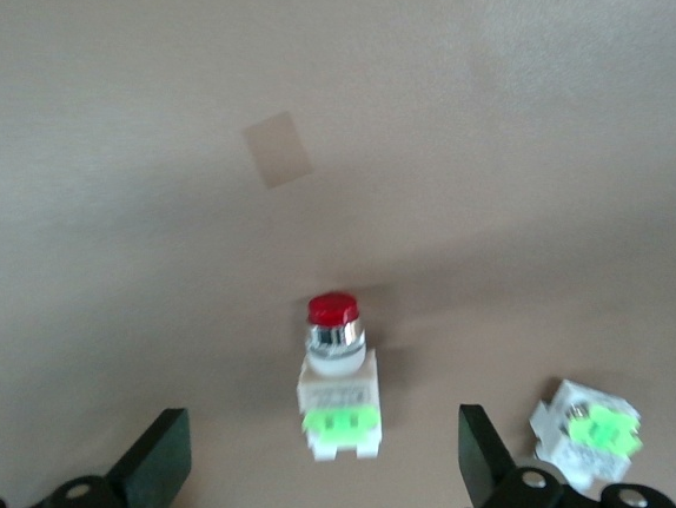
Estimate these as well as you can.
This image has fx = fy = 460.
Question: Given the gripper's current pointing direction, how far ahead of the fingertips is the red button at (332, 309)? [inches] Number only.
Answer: 1.8

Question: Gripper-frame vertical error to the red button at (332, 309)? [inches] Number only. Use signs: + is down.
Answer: -1.1

